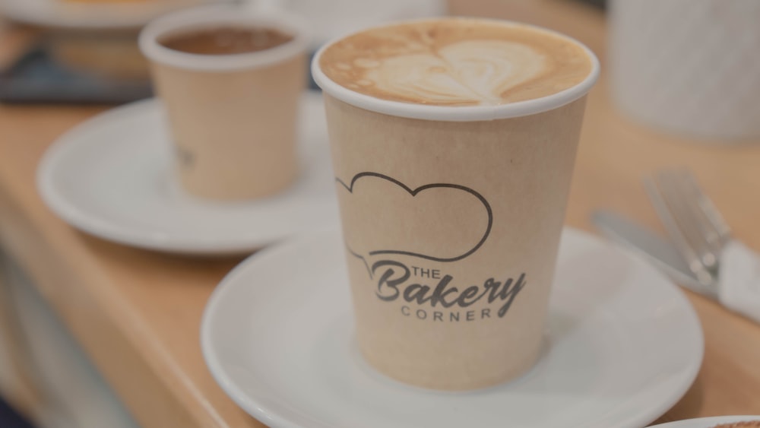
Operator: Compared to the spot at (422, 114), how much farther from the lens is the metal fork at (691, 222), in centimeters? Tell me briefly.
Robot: Roughly 13.6 centimetres farther from the camera.
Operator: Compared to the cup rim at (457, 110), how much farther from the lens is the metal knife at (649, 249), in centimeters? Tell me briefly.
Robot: Roughly 12.4 centimetres farther from the camera.
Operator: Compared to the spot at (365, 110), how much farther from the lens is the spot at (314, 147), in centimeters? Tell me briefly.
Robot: Roughly 22.2 centimetres farther from the camera.
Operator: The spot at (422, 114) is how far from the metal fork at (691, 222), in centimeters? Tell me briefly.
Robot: About 18.0 centimetres.
